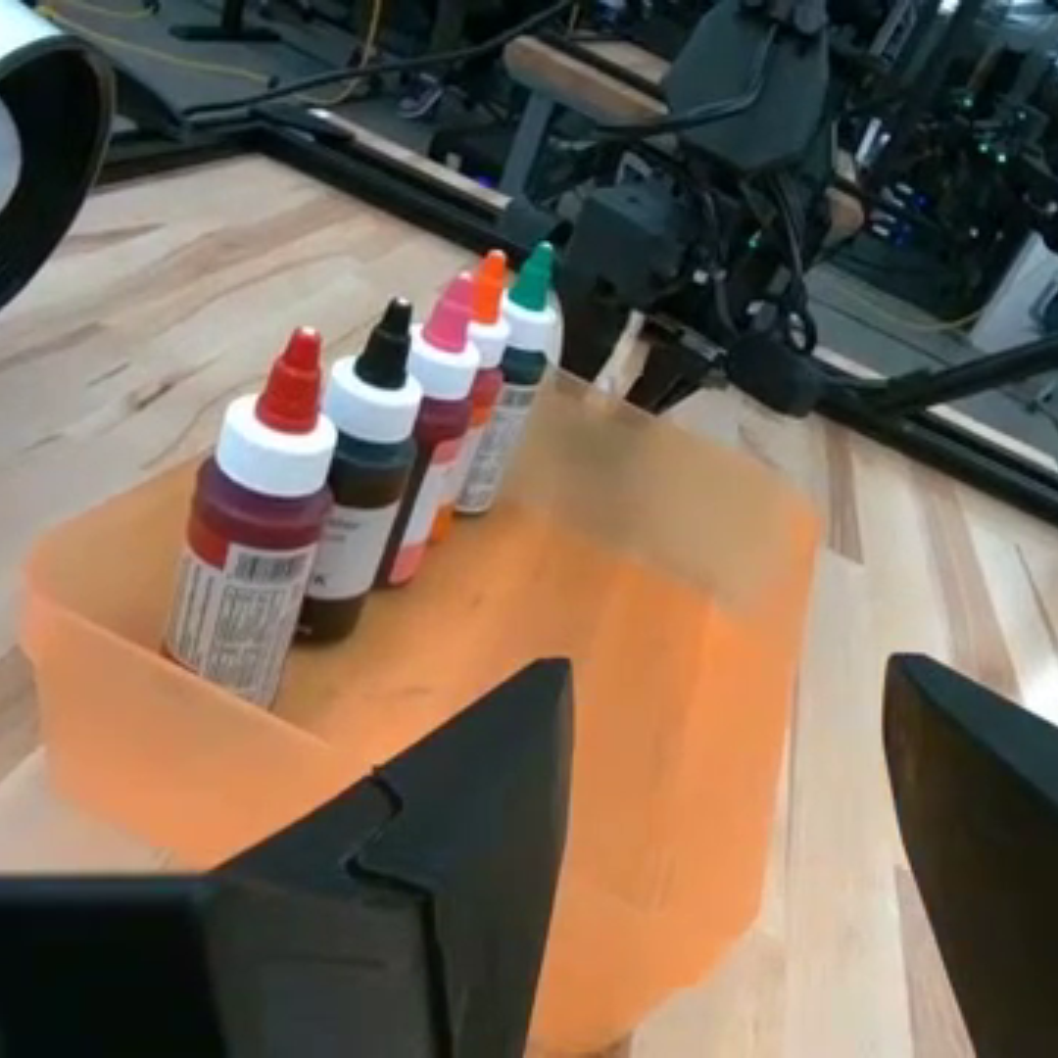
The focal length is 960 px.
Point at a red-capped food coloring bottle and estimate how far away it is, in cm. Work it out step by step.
Position in the image: (263, 498)
Endpoints: (196, 493), (318, 526)
Size in the image = √((318 - 196)² + (526 - 493)²) = 126 px
True size ≈ 3.1 cm
Distance from the camera = focal length × true size / size in the image = 960 × 3.1 / 126 = 23.6 cm
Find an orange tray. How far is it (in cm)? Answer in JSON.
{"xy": [633, 568], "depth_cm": 45.0}
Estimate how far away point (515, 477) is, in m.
0.447
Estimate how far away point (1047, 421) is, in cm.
317.5
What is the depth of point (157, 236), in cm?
52.5
